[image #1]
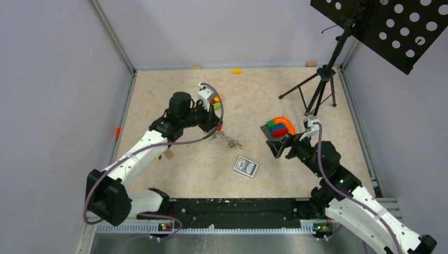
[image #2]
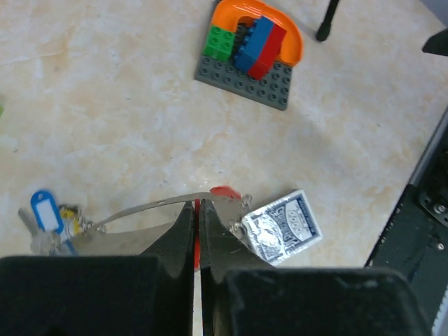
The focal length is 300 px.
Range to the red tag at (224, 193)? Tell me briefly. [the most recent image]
Around 14.0 in.

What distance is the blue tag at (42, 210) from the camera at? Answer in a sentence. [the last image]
I'd estimate 11.0 in.

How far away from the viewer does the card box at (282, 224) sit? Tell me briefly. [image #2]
Around 13.9 in.

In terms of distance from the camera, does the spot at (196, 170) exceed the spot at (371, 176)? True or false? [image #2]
false

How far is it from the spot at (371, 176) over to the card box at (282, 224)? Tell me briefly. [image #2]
Around 6.9 in, point to point.

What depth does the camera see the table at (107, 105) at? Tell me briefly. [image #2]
13.0 in or so.

